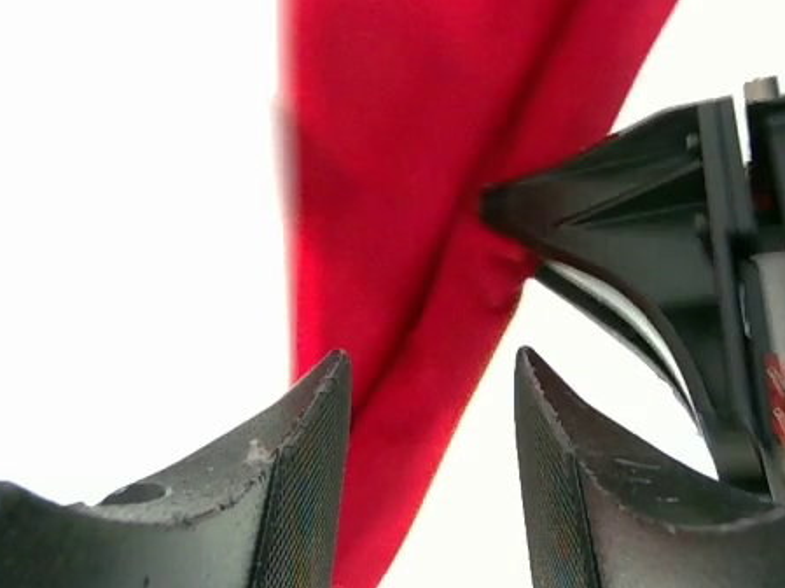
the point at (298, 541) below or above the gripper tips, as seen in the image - below
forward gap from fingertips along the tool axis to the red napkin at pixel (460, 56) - 12 cm
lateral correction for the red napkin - right
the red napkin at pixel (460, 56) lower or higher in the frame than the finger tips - higher
